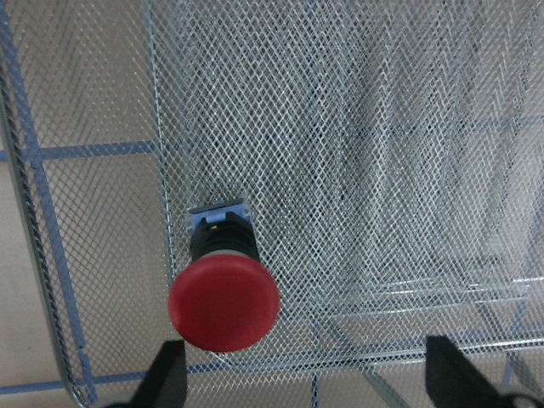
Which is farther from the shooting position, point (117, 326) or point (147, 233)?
point (117, 326)

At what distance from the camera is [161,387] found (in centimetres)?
11.4

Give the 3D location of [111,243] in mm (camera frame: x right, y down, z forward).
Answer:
(-152, 39, 362)

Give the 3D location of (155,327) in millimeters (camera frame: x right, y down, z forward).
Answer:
(-122, 127, 396)

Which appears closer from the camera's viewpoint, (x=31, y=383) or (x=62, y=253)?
(x=62, y=253)

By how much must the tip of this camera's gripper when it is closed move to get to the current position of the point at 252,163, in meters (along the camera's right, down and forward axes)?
(-0.032, -0.093, 0.184)

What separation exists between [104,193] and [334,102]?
21.5 cm

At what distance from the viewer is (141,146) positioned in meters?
0.34

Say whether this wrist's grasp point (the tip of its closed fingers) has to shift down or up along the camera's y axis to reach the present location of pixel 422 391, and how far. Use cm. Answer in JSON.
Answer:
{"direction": "down", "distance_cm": 15.3}

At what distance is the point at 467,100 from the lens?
34.4 cm

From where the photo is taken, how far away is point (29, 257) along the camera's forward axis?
35.5 cm

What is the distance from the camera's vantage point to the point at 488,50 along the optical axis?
0.33 m

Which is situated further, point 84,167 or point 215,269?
point 84,167

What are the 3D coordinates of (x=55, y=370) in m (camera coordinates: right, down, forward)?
(-0.226, 0.173, 0.399)

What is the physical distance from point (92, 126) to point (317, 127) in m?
0.19

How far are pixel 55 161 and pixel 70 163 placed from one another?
12 millimetres

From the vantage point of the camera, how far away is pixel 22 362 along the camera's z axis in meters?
0.39

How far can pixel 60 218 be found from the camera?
1.144 ft

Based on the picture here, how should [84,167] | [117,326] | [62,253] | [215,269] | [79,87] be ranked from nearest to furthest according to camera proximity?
1. [215,269]
2. [79,87]
3. [84,167]
4. [62,253]
5. [117,326]

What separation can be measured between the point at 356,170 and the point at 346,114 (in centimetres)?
5.1

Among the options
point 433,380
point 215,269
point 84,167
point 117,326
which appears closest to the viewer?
point 433,380

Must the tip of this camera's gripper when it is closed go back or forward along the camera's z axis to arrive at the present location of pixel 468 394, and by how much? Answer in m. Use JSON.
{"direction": "back", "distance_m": 0.046}

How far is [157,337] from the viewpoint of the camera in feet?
1.31

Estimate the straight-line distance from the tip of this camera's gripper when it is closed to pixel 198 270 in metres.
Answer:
0.05

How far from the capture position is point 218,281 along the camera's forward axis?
159 mm

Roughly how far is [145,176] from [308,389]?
11.44 inches

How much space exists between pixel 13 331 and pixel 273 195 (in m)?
0.29
